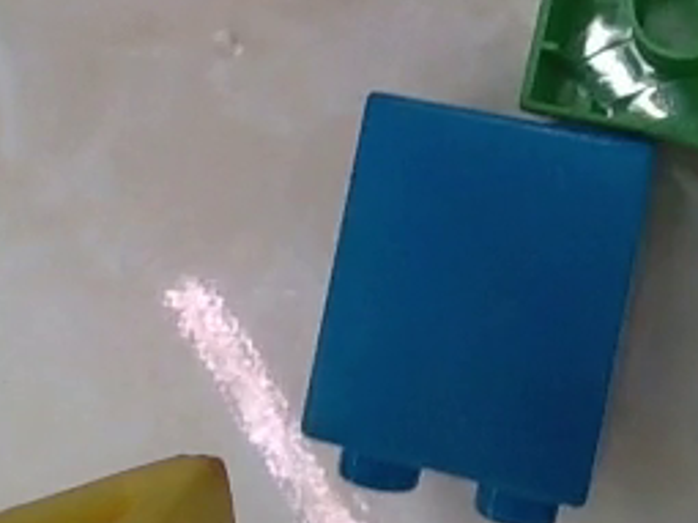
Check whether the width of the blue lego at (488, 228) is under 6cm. yes
